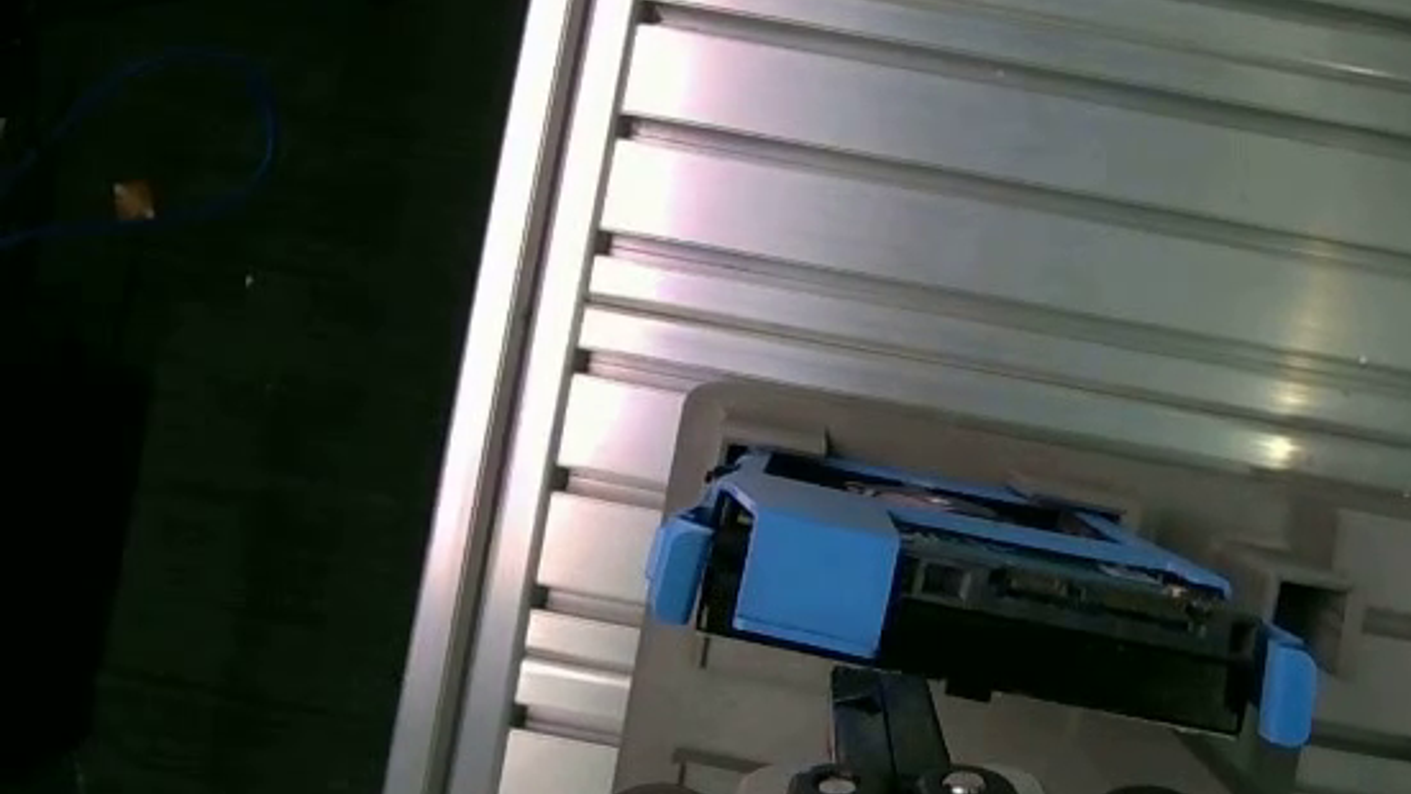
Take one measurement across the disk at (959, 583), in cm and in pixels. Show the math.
Real size ≈ 11.3 cm
Edge pixels: (665, 522), (1311, 658)
Size in the image = √((1311 − 665)² + (658 − 522)²) = 660 px
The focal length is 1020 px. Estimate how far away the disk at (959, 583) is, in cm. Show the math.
Distance = focal length × real size ÷ size in the image = 1020 × 11.3 ÷ 660 = 17.5 cm
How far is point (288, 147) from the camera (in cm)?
116.6
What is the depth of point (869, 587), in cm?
17.7
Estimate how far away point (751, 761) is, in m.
0.323
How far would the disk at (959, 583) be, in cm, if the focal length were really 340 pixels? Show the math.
Distance = focal length × real size ÷ size in the image = 340 × 11.3 ÷ 660 = 5.8 cm
